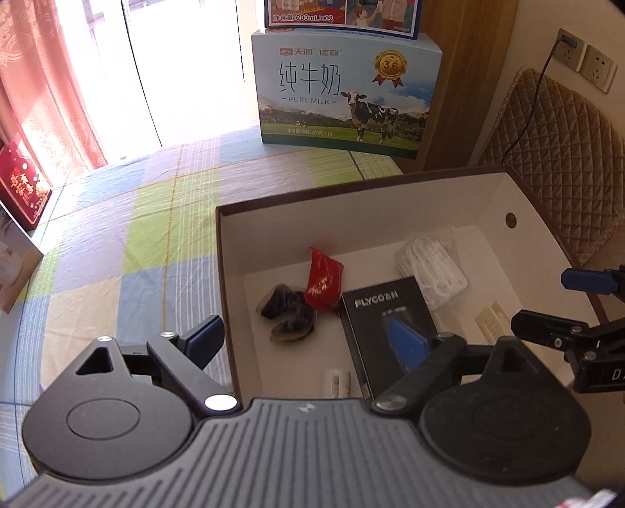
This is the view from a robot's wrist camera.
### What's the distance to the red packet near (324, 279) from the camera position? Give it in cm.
About 29.6 cm.

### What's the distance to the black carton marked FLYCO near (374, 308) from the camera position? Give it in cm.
About 26.8 cm.

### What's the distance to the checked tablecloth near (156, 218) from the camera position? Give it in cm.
About 39.7 cm.

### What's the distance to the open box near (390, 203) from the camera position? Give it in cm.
About 29.6 cm.

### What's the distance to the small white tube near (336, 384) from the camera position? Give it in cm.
About 24.3 cm.

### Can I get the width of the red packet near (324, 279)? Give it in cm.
About 3.6 cm.

